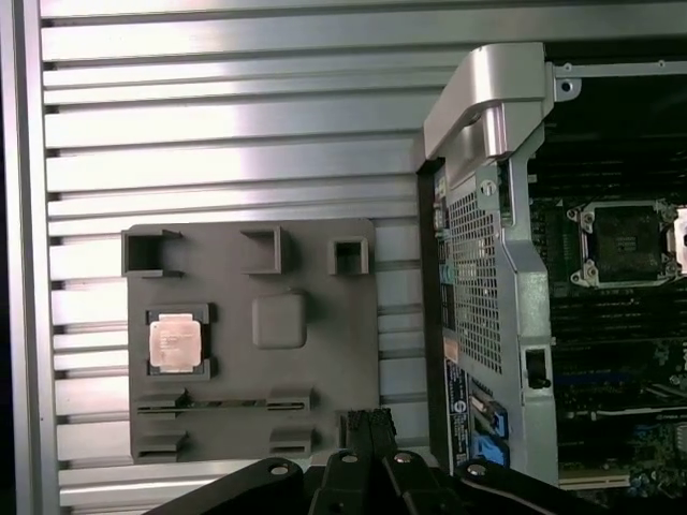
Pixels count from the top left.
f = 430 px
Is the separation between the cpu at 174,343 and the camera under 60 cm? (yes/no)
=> yes
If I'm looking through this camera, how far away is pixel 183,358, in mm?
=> 357 mm
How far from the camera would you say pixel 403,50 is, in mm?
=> 389 mm
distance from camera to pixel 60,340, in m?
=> 0.376 m
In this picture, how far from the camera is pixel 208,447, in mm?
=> 370 mm
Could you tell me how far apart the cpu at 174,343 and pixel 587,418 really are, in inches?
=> 12.8 in
